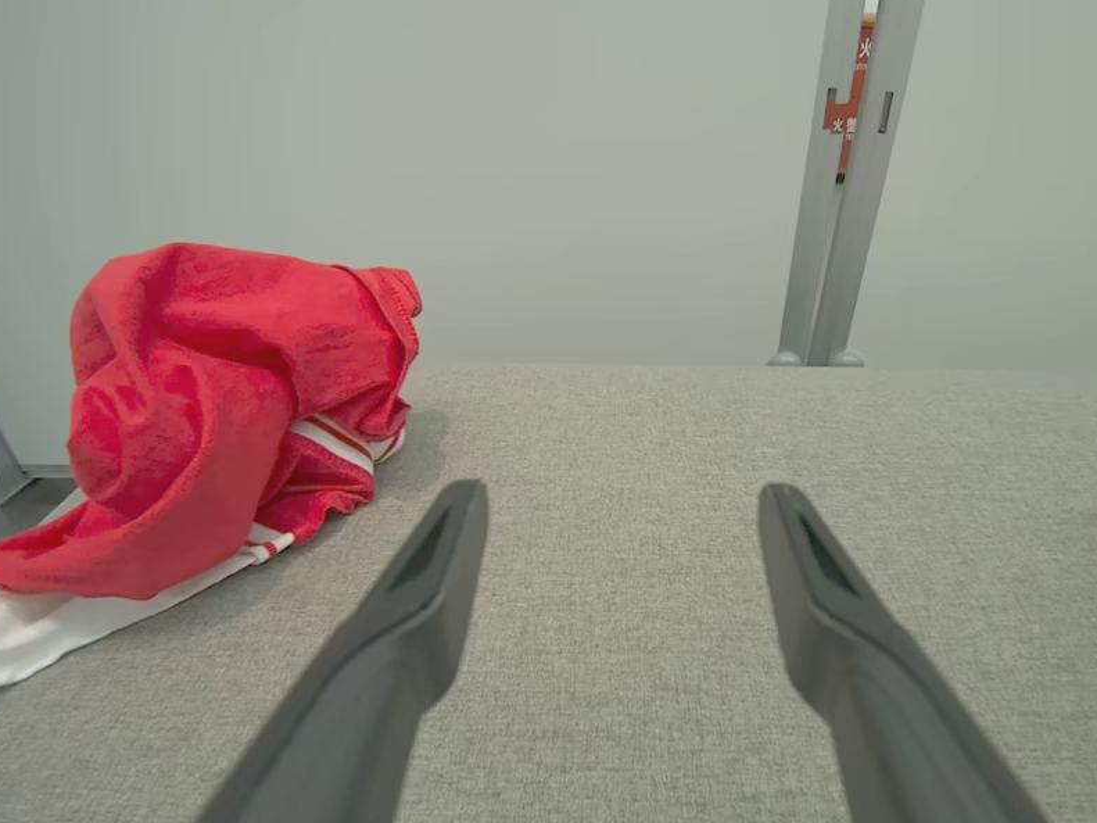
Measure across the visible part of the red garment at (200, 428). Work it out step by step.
Physical size ≈ 13.2 cm
Edges: (181, 580), (223, 249)
Apparent size = sqrt((223 - 181)^2 + (580 - 249)^2) = 334 px
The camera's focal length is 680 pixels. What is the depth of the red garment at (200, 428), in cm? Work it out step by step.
Distance = focal length * physical size / apparent size = 680 * 13.2 / 334 = 26.9 cm
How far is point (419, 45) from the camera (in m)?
0.589
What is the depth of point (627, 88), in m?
0.607
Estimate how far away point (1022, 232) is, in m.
0.668
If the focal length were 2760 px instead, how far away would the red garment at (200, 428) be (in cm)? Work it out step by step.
Distance = focal length * physical size / apparent size = 2760 * 13.2 / 334 = 109.1 cm
